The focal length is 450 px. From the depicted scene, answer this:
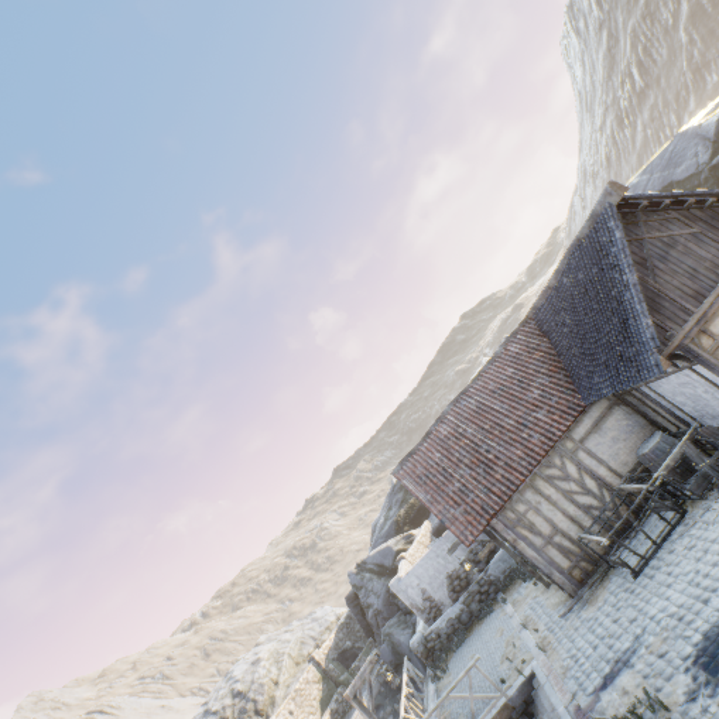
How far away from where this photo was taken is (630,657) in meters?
8.70

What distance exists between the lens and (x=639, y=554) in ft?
34.7

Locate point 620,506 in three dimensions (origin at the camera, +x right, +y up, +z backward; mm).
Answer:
(7233, -4109, -12608)

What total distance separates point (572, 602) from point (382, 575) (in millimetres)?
18547

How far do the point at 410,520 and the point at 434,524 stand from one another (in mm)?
4662

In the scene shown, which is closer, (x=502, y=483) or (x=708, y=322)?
(x=708, y=322)

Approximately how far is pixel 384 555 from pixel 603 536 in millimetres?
18959

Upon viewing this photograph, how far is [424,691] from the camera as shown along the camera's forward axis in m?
15.8

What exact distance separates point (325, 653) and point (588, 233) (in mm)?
27968

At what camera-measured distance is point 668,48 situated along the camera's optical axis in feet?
256

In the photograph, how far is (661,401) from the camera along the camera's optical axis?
12016 mm

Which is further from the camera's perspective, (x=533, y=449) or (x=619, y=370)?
(x=533, y=449)

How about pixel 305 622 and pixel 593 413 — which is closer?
pixel 593 413

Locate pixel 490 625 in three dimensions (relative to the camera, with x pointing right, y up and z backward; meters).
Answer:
(4.70, -9.56, -16.00)

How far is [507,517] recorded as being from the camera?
1287cm

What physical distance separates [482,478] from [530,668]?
196 inches

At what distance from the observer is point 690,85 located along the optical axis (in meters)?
73.7

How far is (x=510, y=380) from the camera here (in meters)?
15.7

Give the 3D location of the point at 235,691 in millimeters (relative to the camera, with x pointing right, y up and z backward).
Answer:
(-8789, -23509, -30781)

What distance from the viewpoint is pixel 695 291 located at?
9797 mm

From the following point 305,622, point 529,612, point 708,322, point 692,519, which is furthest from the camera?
point 305,622

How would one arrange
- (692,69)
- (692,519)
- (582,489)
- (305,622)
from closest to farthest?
(692,519)
(582,489)
(305,622)
(692,69)

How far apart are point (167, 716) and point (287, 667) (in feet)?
201
